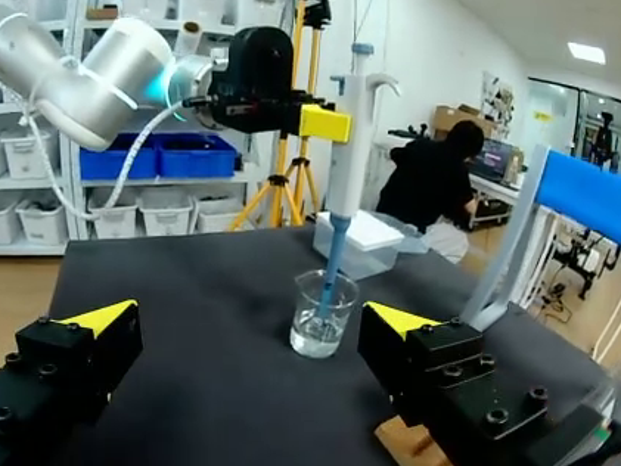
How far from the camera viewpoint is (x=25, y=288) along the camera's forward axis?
1116 mm

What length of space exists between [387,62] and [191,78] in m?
2.744

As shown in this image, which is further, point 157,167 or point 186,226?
point 186,226

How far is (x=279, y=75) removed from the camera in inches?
11.08

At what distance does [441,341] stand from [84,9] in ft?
5.701

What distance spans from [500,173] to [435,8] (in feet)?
6.957

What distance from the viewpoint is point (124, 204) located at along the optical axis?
1594mm

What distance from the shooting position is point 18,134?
3.466 ft

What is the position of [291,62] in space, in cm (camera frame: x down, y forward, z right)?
(-17.5, 28.7, -1.4)

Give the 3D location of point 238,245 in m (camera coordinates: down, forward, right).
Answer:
(0.023, 0.538, -0.126)

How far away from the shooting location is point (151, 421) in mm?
211

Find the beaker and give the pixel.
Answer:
(320, 317)

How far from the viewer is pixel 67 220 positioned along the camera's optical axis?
135.4 centimetres

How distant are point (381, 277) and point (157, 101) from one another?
442mm

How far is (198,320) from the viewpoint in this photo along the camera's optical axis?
0.349 metres

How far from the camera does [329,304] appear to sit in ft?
1.065

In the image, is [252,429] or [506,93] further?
[506,93]

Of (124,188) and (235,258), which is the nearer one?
(235,258)
